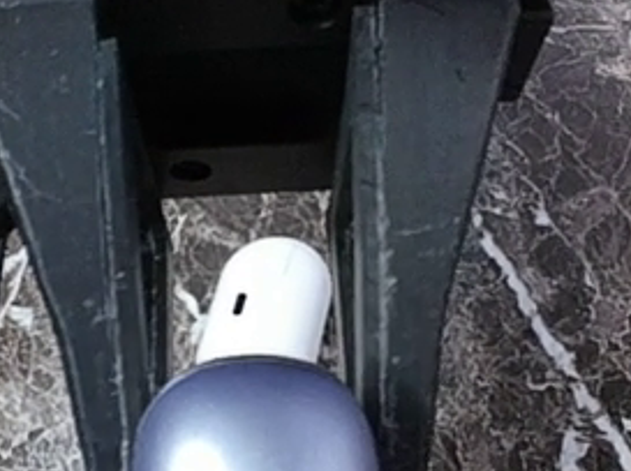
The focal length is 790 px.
The spot at (40, 91) appears at a camera distance of 3.7 in.
Between the spot at (310, 155) and the spot at (107, 8), the one more in the foreground is the spot at (107, 8).
Going straight from the spot at (310, 155) to the spot at (498, 462) covers 5.7 in.
The distance between the lens and the spot at (498, 462) is 9.5 in.
Measured in 3D, the distance from the spot at (40, 91) to the spot at (206, 190) is 2.3 in.
